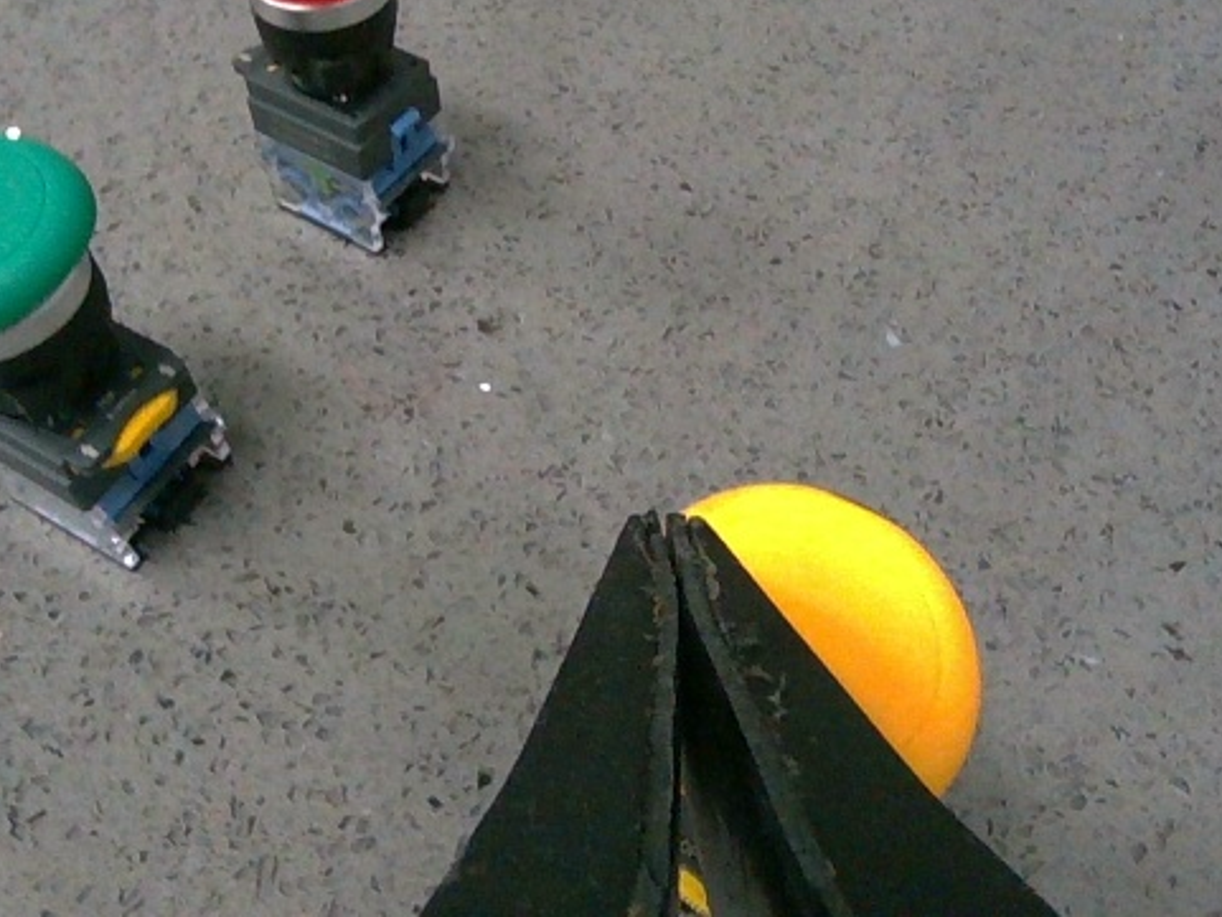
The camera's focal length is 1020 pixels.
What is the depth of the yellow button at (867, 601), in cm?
10.5
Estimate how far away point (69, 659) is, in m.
0.181
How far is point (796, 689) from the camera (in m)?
0.073
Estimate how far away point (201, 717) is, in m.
0.175
